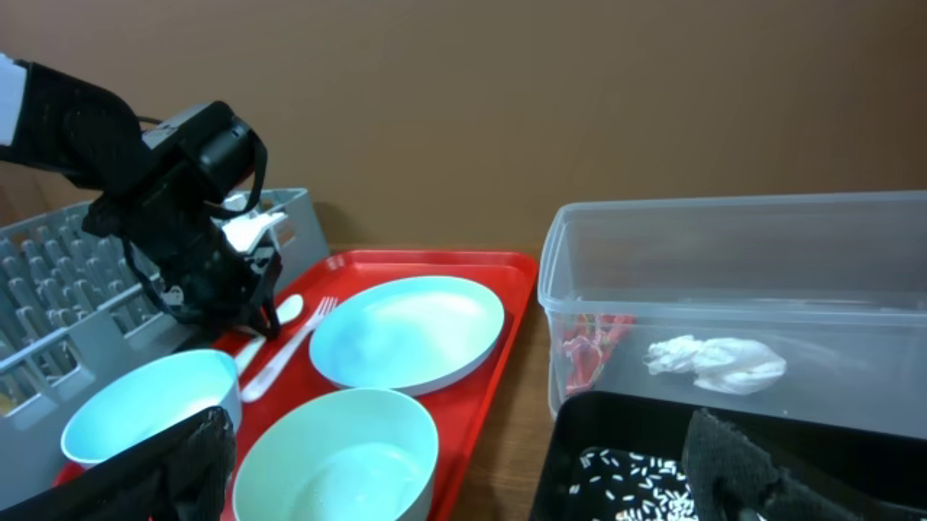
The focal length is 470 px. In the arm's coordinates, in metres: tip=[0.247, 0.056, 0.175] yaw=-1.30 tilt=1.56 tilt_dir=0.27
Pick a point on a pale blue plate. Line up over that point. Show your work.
Pale blue plate: at (407, 337)
Where the gripper would land: below the picture
Offset right in the picture ≈ -0.075 m
Offset up in the picture ≈ 0.309 m
Picture right, in the arm's axes = (cos(yaw), sin(yaw)) = (cos(-1.30), sin(-1.30)) = (0.267, -0.964)
Picture up, in the arm's axes = (-sin(yaw), cos(yaw)) = (0.964, 0.267)
Move = offset right * picture right + offset up * picture up = -0.075 * (0.267, -0.964) + 0.309 * (0.964, 0.267) = (0.278, 0.155) m
Target = tip + move = (0.247, 0.056) + (0.278, 0.155) = (0.525, 0.211) m
Distance to move = sqrt(0.278^2 + 0.155^2) = 0.318 m
Lined up before moving (within 0.02 m)? 0.318 >= 0.02, so no
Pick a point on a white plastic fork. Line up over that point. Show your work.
White plastic fork: at (252, 391)
Where the gripper would land: below the picture
Offset right in the picture ≈ -0.208 m
Offset up in the picture ≈ 0.252 m
Picture right, in the arm's axes = (cos(yaw), sin(yaw)) = (cos(-1.30), sin(-1.30)) = (0.267, -0.964)
Picture up, in the arm's axes = (-sin(yaw), cos(yaw)) = (0.964, 0.267)
Move = offset right * picture right + offset up * picture up = -0.208 * (0.267, -0.964) + 0.252 * (0.964, 0.267) = (0.187, 0.268) m
Target = tip + move = (0.247, 0.056) + (0.187, 0.268) = (0.434, 0.324) m
Distance to move = sqrt(0.187^2 + 0.268^2) = 0.327 m
Lined up before moving (within 0.02 m)? 0.327 >= 0.02, so no
